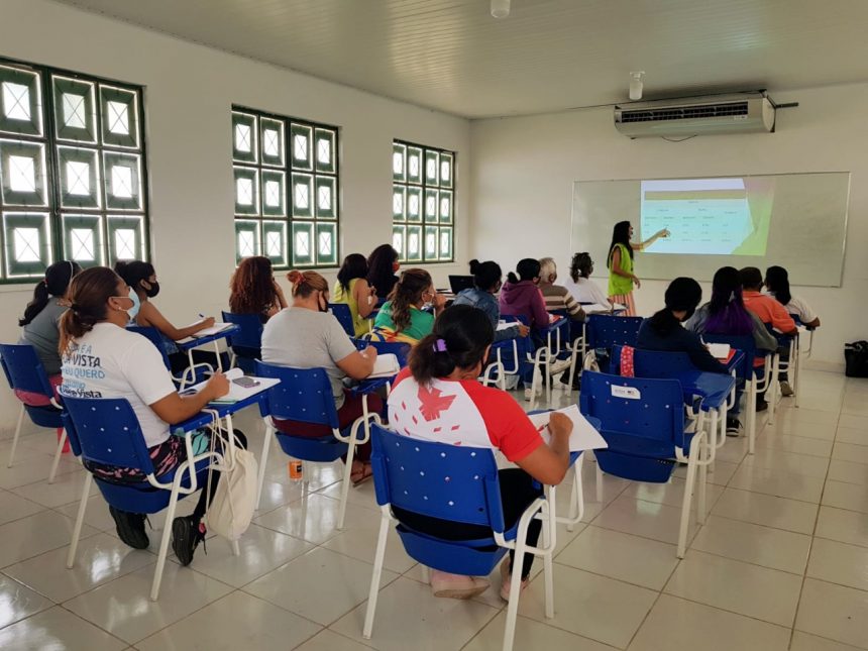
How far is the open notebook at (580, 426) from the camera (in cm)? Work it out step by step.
Edges: (529, 415), (607, 446)
Actual span ≈ 26.4 cm
Apparent span = √((607 − 529)² + (446 − 415)²) = 84 px
Focal length ≈ 670 px
Depth = focal length × actual span / apparent span = 670 × 26.4 / 84 = 210.6 cm
